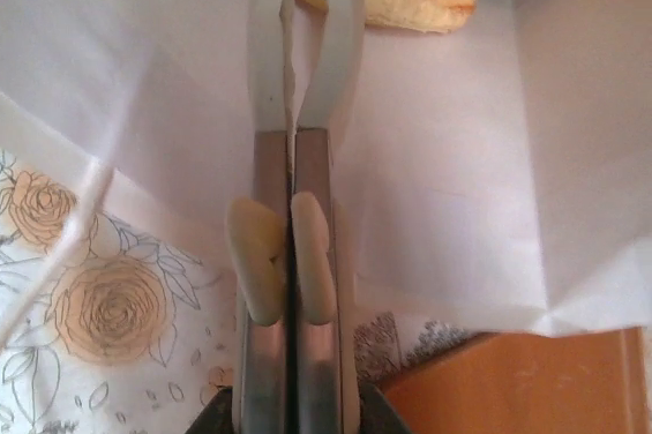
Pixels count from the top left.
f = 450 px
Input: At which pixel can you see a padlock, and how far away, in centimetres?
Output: I can't see the padlock here.
